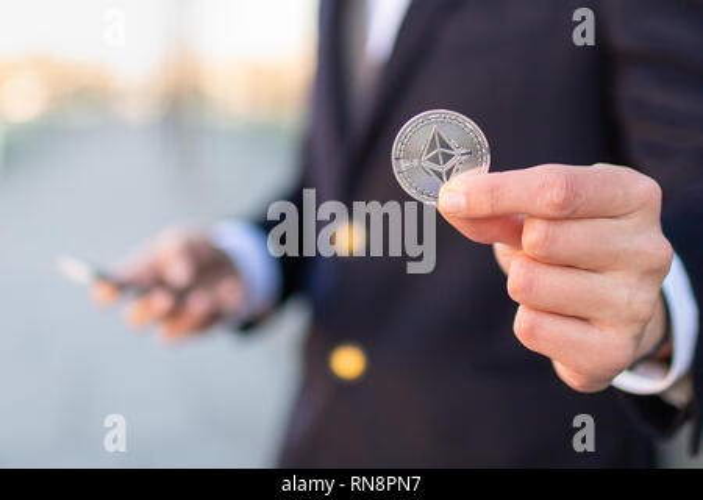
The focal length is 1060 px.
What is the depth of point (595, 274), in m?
0.40
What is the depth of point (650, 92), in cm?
51.5
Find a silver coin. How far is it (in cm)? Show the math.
Position in the image: (438, 152)
Edges: (396, 175), (480, 128)
Size in pixels = sqrt((480 - 396)^2 + (175 - 128)^2) = 96 px
Real size: about 3.9 cm
Distance from the camera = focal length * real size / size in pixels = 1060 * 3.9 / 96 = 43.1 cm
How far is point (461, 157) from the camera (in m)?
0.43
